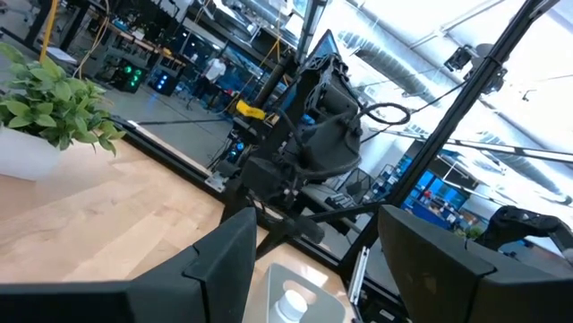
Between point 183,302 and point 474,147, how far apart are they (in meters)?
5.026

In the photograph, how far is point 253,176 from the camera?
0.358 metres

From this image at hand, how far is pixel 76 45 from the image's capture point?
3493mm

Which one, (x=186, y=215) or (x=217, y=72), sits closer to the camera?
(x=186, y=215)

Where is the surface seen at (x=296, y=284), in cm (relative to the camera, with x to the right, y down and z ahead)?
(1.3, 19.1, 46.0)

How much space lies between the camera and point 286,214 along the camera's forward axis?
1.296 ft

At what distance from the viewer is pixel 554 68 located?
9.703 feet

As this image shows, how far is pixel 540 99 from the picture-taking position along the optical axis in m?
3.383

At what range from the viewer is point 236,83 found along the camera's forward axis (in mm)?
4712

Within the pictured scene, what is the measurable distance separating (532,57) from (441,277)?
4.056 m

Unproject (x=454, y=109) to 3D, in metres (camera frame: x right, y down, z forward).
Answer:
(0.417, -0.140, 0.726)

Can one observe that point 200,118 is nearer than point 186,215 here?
No

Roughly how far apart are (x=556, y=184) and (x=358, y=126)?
5374 mm

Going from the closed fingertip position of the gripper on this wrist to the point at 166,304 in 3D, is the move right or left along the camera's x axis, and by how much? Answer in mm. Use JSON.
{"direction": "left", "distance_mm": 30}

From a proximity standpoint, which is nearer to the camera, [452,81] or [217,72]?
[452,81]

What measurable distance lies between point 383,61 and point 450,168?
189.8 centimetres

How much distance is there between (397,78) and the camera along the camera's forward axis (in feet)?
13.921

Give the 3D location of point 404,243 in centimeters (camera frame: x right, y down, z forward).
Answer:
(3.4, 2.3, 8.5)

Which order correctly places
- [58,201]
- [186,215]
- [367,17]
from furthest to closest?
1. [367,17]
2. [186,215]
3. [58,201]

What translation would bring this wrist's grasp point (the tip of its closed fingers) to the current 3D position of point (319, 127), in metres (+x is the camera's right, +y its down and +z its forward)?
(0.025, -0.062, 0.227)

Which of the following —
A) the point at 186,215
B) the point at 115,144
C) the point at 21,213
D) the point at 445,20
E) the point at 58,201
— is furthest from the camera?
the point at 445,20

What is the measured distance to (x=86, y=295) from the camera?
0.114 feet

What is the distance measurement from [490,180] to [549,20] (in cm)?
240.4

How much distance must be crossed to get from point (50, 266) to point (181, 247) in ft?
0.617

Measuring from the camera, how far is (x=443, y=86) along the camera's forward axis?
4.133 metres

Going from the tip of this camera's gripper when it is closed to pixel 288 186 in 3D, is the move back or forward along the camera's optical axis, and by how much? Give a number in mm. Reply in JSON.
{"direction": "forward", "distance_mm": 257}

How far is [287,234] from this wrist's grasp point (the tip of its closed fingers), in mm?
280
